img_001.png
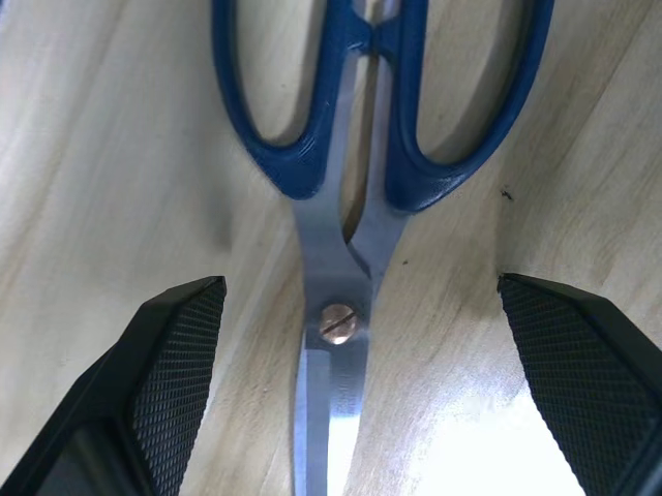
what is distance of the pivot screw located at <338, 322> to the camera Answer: 4 in
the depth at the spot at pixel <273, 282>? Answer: 4 in
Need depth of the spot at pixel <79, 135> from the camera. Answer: 5 in
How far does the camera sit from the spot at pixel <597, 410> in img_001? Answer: 3 in
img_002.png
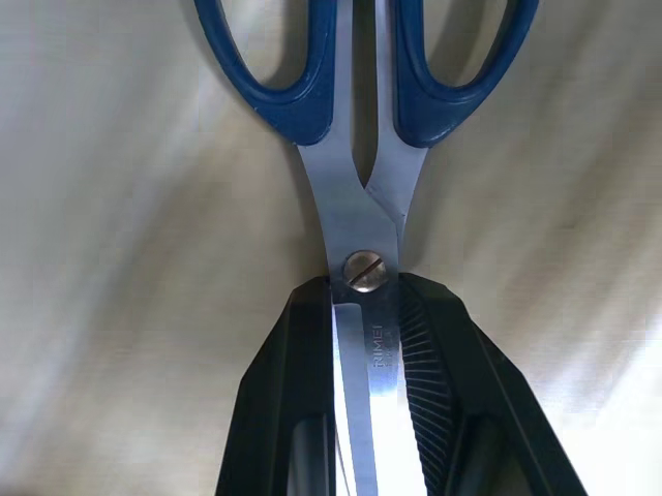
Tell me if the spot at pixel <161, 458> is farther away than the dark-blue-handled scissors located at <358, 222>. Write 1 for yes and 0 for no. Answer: 1
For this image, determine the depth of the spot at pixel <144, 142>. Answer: 4 in
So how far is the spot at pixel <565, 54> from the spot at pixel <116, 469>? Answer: 6 in
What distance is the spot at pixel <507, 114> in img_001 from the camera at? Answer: 4 in
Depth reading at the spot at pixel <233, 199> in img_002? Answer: 4 in
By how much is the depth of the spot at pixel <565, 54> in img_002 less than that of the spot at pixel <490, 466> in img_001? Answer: 1 in
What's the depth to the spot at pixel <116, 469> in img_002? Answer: 5 in
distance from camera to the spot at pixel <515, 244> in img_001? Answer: 4 in
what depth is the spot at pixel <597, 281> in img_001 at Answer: 4 in
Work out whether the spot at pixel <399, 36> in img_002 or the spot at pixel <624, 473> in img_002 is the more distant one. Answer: The spot at pixel <624, 473> in img_002
